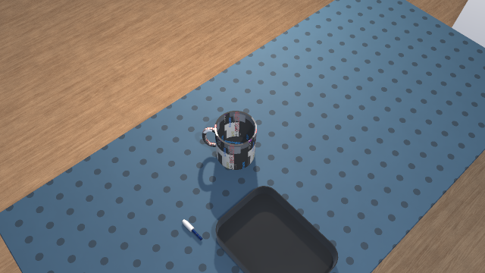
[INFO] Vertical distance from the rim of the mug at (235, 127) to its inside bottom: 10.2 cm
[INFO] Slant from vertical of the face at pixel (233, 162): 0°
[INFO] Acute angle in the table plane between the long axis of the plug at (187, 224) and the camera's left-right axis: 45°
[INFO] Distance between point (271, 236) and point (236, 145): 20.8 cm
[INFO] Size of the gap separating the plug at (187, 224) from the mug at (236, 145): 15.9 cm
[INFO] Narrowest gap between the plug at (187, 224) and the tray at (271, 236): 2.9 cm
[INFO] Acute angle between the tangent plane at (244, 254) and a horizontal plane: 0°
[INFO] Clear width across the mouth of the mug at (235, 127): 8.7 cm
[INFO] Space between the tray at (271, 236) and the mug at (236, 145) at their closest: 7.4 cm
